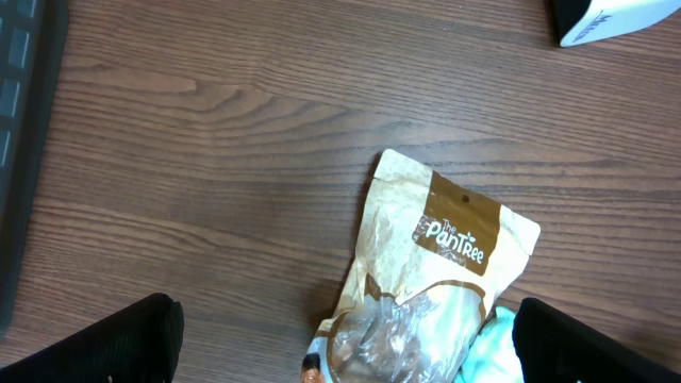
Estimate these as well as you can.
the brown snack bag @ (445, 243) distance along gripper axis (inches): 5.7
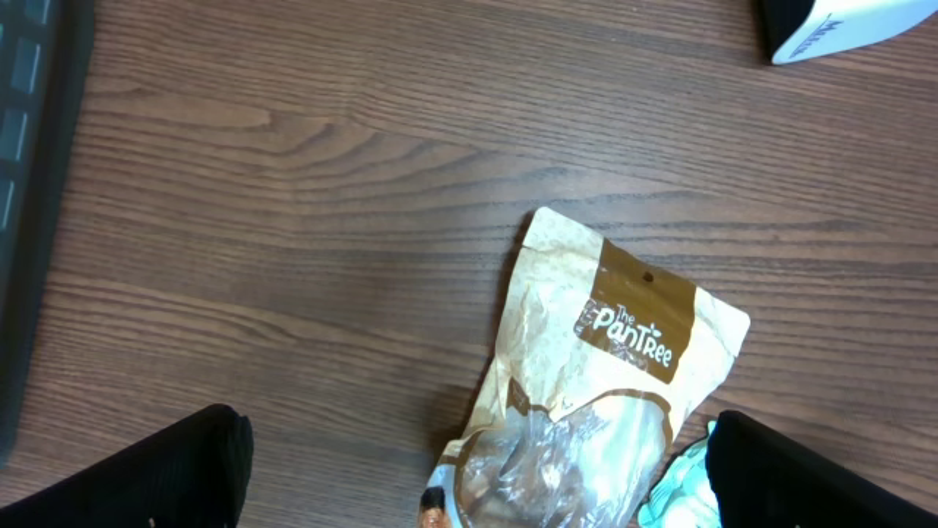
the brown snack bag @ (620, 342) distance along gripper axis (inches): 5.7
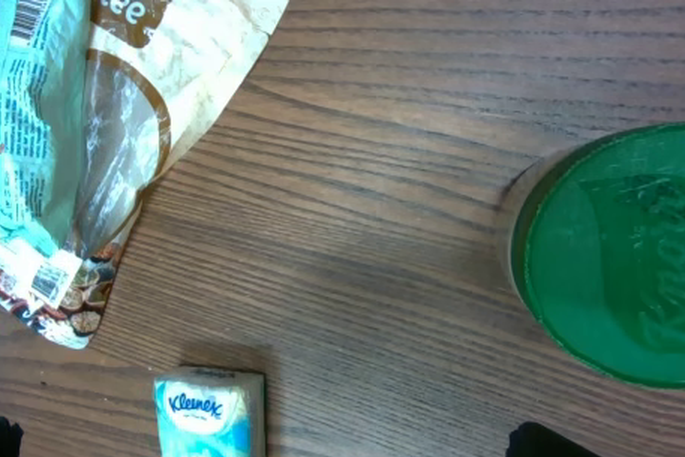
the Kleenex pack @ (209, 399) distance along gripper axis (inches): 4.5
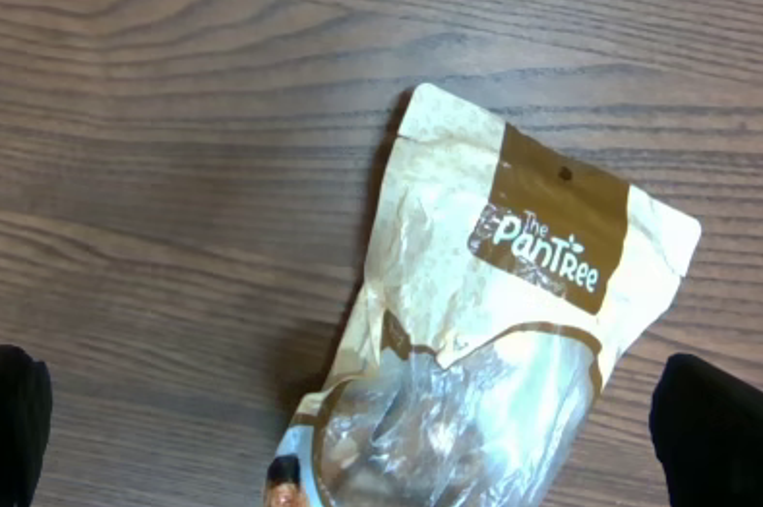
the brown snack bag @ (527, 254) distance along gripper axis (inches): 5.8
